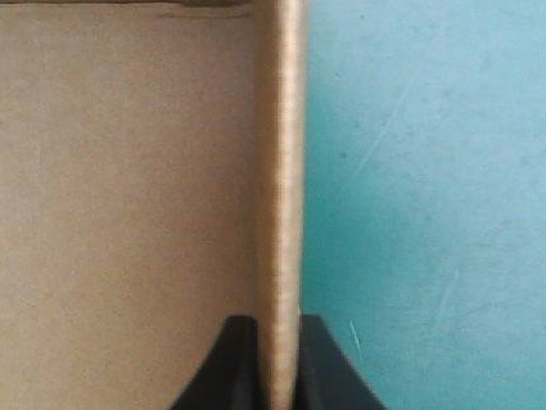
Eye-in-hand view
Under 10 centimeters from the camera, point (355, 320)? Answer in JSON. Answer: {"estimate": false}
